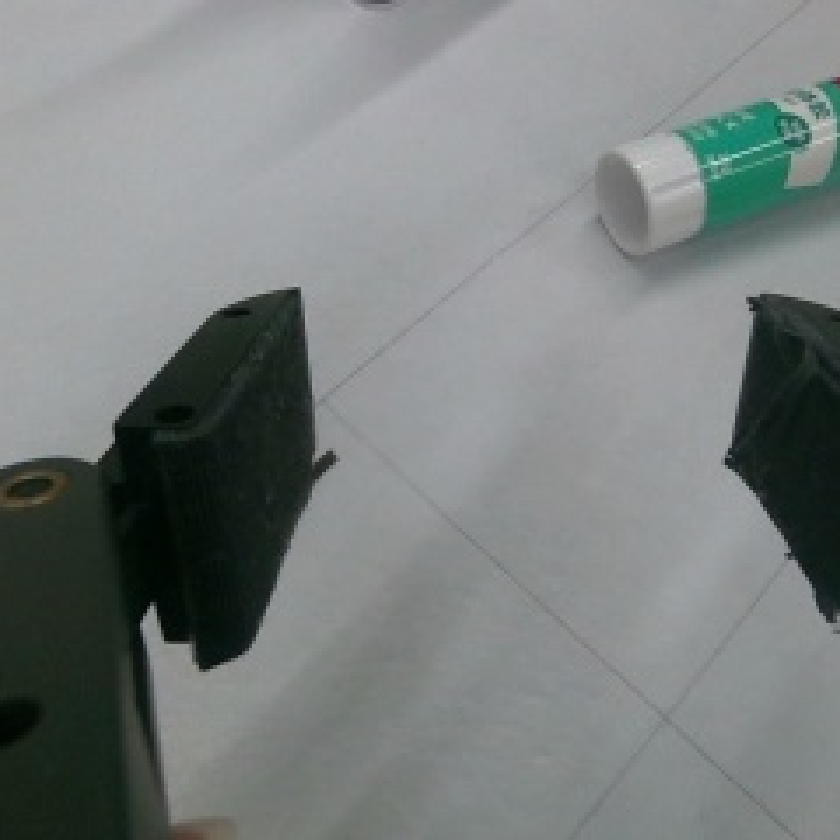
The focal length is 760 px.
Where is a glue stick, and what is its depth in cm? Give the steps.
Pixel: (691, 180)
Opposite edges: (778, 100), (811, 193)
Span in the image = √((811 - 778)² + (193 - 100)²) = 99 px
True span ≈ 2.2 cm
Distance from the camera = focal length · true span / span in the image = 760 · 2.2 / 99 = 16.9 cm
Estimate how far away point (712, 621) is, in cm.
14.2
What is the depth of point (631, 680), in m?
0.137
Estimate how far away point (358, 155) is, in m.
0.198
